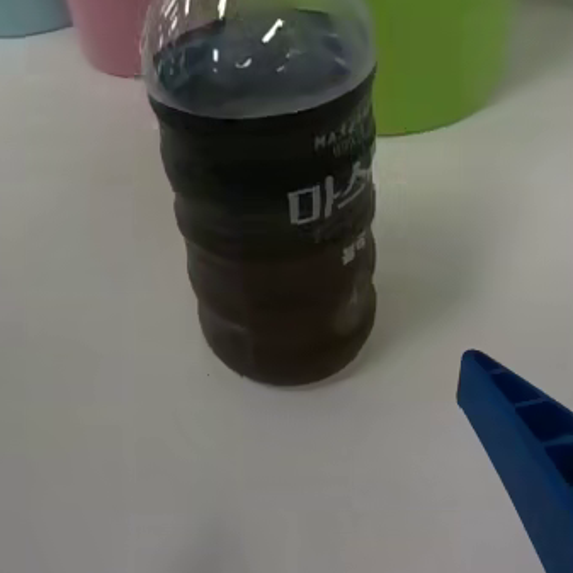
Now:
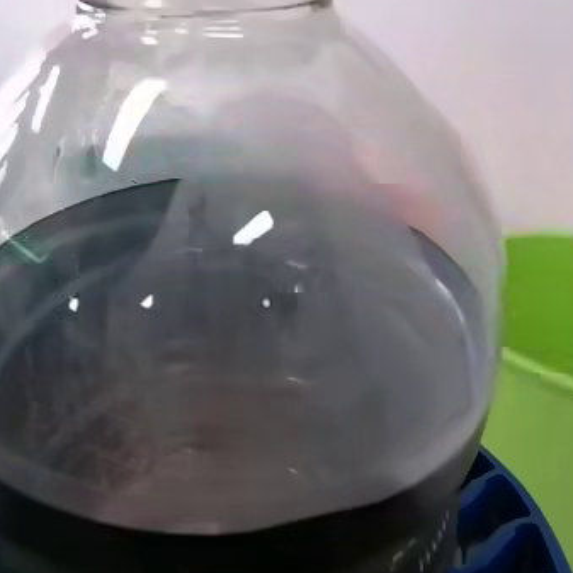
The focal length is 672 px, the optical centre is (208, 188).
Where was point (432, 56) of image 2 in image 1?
out of view
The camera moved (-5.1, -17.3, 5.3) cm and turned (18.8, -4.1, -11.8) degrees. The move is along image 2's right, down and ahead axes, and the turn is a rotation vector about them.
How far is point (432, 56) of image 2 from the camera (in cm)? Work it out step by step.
In image 1: out of view, so can't triangulate
Estimated depth ≈ 51.3 cm
